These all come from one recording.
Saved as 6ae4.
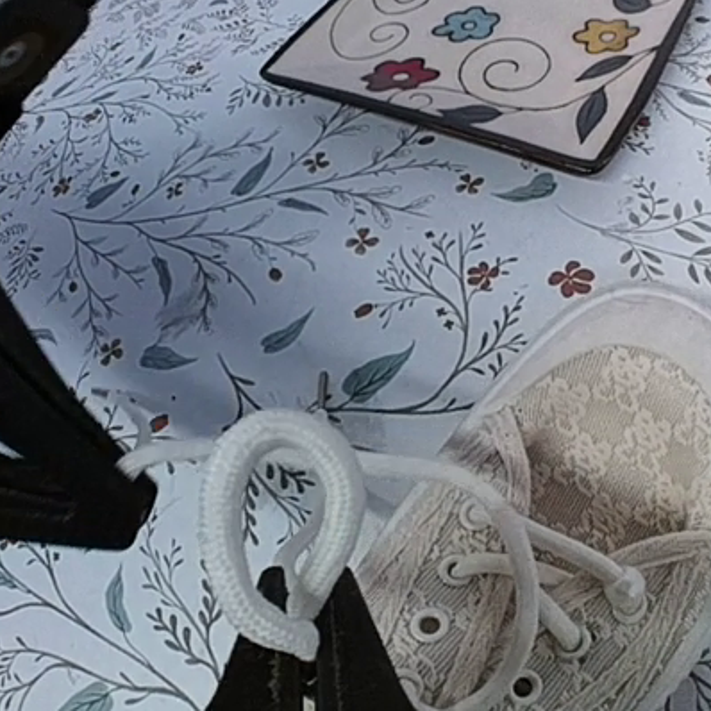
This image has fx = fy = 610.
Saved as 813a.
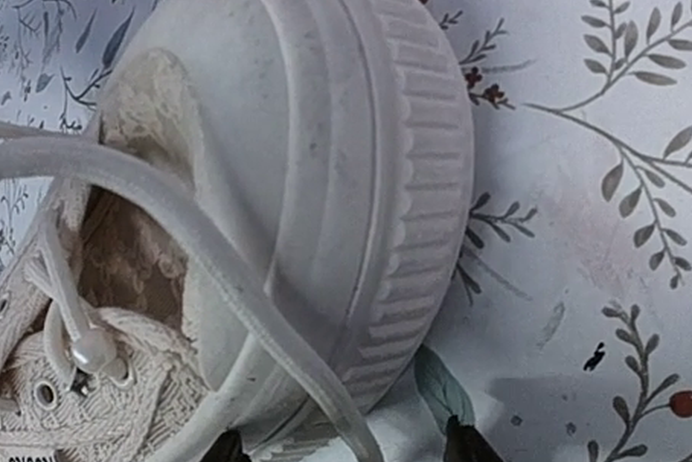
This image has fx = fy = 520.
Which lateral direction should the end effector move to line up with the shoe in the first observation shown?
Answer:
right
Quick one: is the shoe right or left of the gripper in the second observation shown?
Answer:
left
